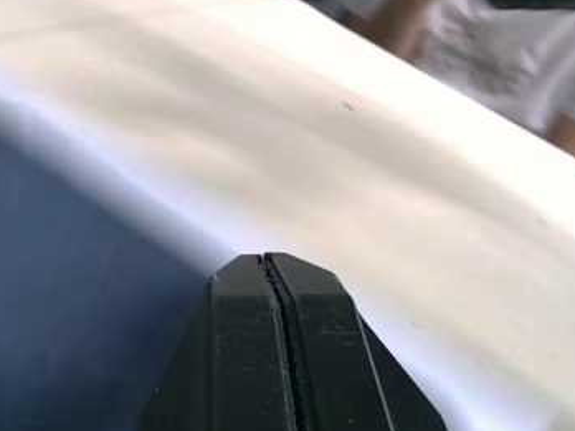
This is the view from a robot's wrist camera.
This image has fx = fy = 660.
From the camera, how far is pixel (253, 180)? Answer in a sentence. Along the camera's viewing axis, pixel (253, 180) is 0.300 meters out.
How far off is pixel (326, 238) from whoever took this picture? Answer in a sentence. Pixel (326, 238) lies at roughly 0.287 meters from the camera.
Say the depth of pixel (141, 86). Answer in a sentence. In camera coordinates, pixel (141, 86) has a depth of 0.331 meters.
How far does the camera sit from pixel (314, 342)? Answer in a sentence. In camera coordinates, pixel (314, 342) has a depth of 0.070 meters.
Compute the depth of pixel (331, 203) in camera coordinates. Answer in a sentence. The depth of pixel (331, 203) is 0.315 meters.
